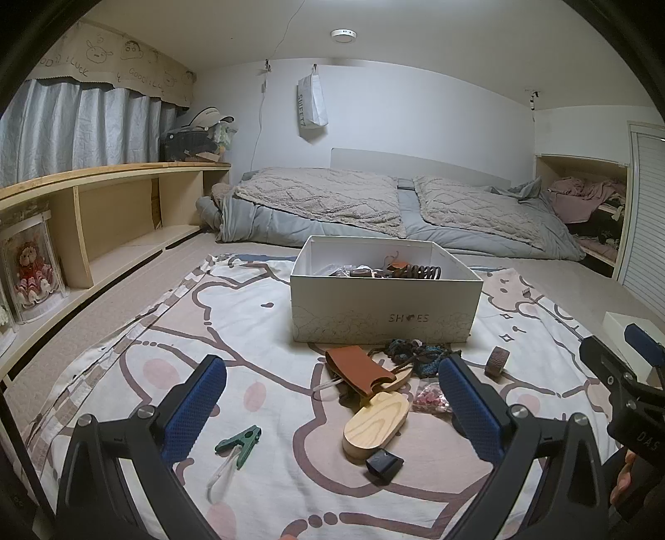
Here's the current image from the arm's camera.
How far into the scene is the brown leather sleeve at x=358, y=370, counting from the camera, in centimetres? approximately 28.5 cm
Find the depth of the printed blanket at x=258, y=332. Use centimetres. approximately 39.7 cm
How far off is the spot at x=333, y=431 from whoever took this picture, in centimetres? approximately 23.3 cm
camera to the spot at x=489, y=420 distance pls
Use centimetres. approximately 6.2 cm
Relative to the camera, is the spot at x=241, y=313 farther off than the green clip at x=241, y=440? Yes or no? yes
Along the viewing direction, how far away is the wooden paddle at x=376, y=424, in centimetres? approximately 22.3 cm
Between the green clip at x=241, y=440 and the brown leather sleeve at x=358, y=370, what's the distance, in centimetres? approximately 15.2 cm
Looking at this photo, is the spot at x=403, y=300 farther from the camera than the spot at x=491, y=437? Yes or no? yes
